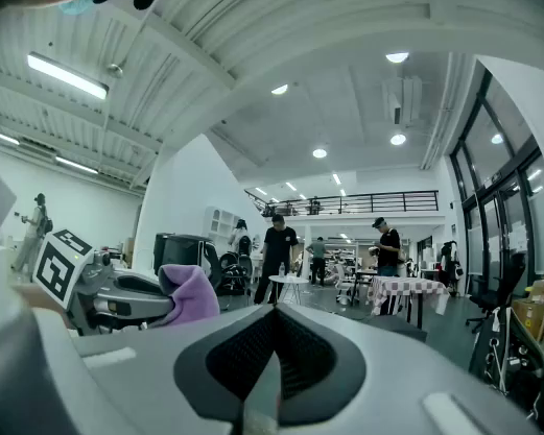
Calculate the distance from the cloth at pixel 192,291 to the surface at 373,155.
~7386 mm
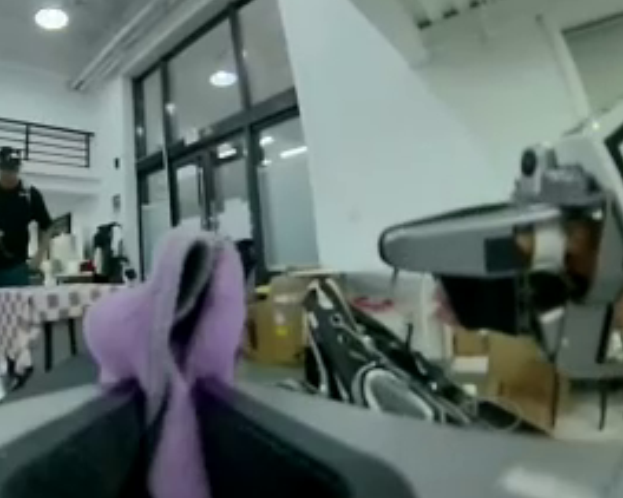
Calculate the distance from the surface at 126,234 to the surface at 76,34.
~3969 mm
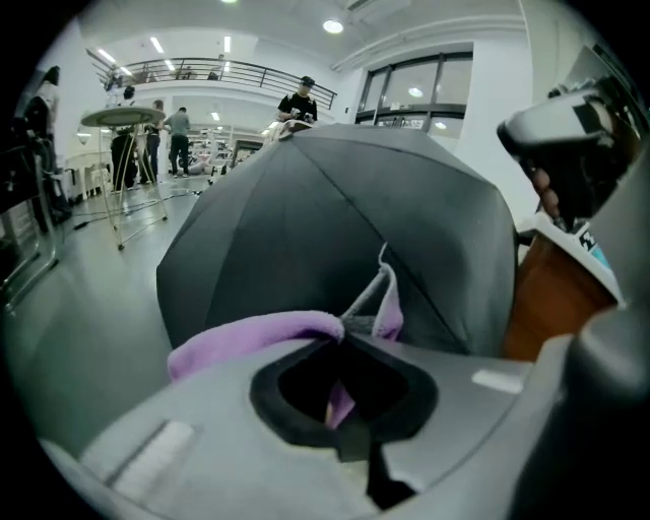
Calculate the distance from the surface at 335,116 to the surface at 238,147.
~4227 mm
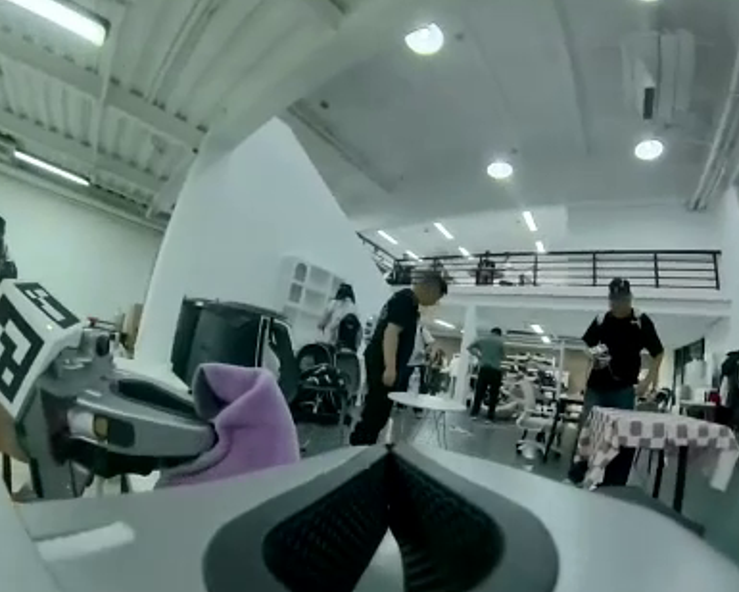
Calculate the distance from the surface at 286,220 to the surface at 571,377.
~8359 mm
